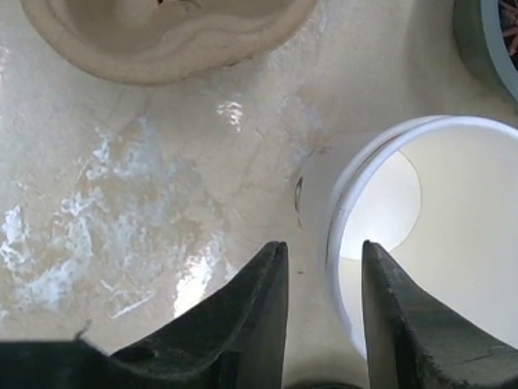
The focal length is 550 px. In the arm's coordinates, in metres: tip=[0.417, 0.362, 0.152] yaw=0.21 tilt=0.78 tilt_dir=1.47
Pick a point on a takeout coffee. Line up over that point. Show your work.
Takeout coffee: at (485, 249)
Going straight down, the gripper lands at: (251, 186)
Offset right in the picture: about 0.076 m
Offset up in the picture: about -0.014 m
Picture right, in the arm's axes = (cos(yaw), sin(yaw)) = (cos(0.21), sin(0.21)) = (0.978, 0.208)
Picture up, in the arm's axes = (-sin(yaw), cos(yaw)) = (-0.208, 0.978)
Move = offset right * picture right + offset up * picture up = 0.076 * (0.978, 0.208) + (-0.014) * (-0.208, 0.978) = (0.077, 0.002) m
New position = tip + move = (0.417, 0.362) + (0.077, 0.002) = (0.494, 0.364) m
Distance to move = sqrt(0.077^2 + 0.002^2) = 0.077 m
Lined up to begin with (within 0.02 m)? 0.077 >= 0.02, so no
